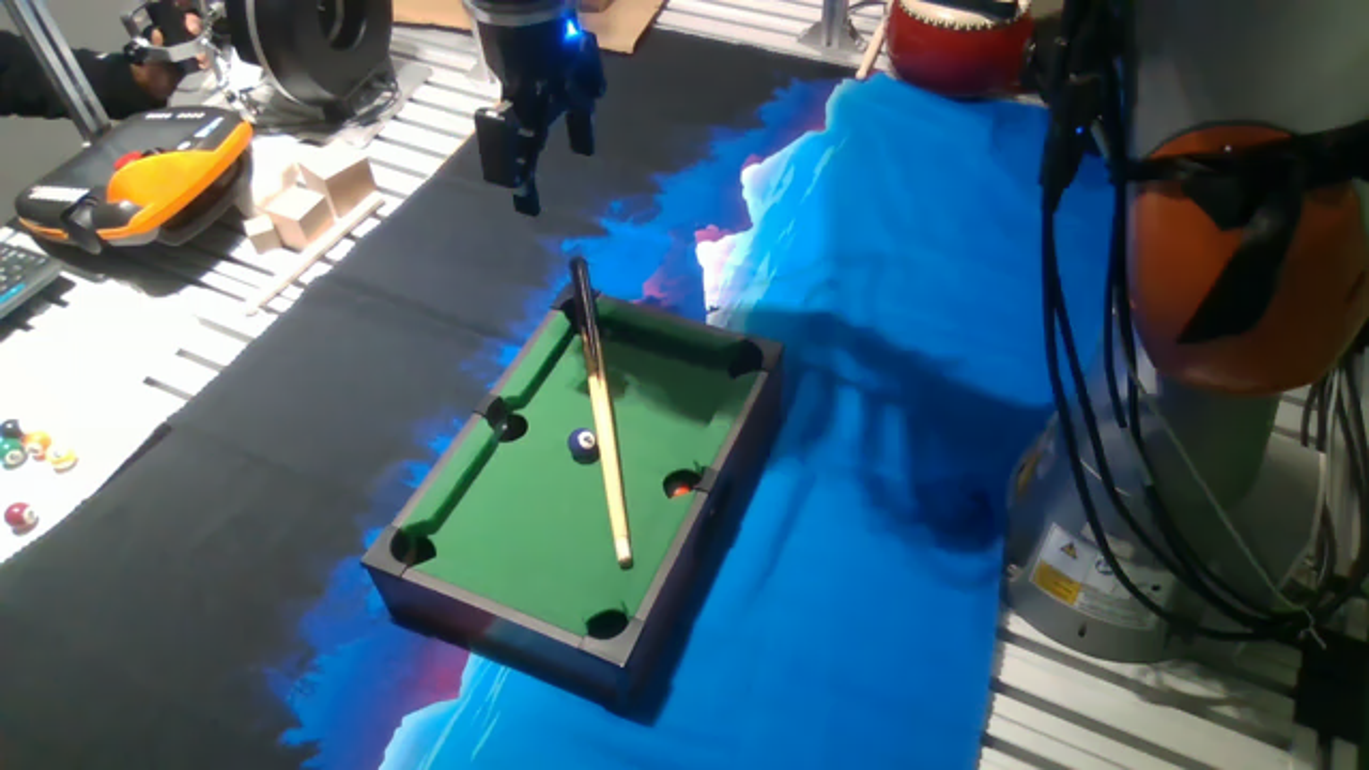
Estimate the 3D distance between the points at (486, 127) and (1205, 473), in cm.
55.0
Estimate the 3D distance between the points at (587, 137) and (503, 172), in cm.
12.3
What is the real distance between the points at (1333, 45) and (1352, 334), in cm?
13.7
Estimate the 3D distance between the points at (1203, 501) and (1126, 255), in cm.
21.6
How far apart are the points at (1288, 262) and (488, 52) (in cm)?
53.0
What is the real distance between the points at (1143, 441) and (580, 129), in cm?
50.3
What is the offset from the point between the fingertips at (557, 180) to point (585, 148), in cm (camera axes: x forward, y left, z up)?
2.0, -2.1, 3.2
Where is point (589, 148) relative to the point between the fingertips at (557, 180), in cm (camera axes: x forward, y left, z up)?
1.7, -2.5, 3.1
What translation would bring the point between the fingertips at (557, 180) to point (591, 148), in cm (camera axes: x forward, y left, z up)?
1.6, -2.7, 3.1
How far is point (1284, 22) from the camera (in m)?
0.431
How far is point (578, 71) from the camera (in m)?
0.815
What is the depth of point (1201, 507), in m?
0.644
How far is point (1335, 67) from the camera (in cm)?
43.2
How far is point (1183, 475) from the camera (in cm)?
64.4
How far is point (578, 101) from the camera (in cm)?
79.0
